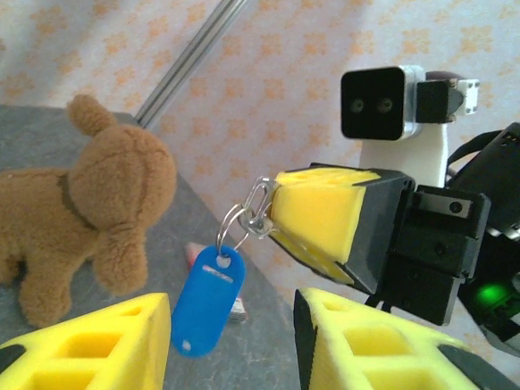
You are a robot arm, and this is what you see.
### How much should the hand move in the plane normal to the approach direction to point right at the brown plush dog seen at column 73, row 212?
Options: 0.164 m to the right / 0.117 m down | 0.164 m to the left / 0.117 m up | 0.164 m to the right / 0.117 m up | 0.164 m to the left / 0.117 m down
0.164 m to the left / 0.117 m down

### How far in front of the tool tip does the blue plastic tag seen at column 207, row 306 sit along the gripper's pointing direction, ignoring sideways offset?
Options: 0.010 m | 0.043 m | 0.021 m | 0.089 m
0.021 m

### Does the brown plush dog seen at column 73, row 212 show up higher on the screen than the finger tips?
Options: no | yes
yes

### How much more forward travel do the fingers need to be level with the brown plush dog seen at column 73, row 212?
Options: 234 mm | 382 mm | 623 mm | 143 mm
234 mm

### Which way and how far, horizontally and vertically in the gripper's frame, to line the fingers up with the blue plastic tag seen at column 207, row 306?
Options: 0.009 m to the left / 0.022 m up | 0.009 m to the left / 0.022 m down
0.009 m to the left / 0.022 m down

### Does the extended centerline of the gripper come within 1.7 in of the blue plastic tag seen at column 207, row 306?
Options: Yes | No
Yes

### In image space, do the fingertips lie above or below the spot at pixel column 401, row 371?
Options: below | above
above

